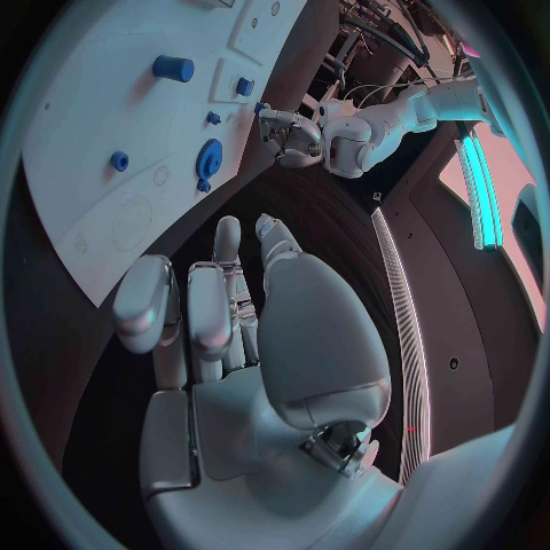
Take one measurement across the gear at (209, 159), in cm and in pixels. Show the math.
Actual span ≈ 7.9 cm
Opposite edges: (197, 188), (218, 140)
Apparent span = √((218 - 197)² + (188 - 140)²) = 52 px
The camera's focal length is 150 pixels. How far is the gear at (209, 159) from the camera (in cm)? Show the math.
Depth = focal length · actual span / apparent span = 150 · 7.9 / 52 = 22.8 cm
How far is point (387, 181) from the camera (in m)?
2.194
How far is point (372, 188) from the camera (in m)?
2.251
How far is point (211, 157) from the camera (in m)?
0.217
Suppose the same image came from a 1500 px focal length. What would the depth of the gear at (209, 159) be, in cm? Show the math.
Depth = focal length · actual span / apparent span = 1500 · 7.9 / 52 = 227.9 cm
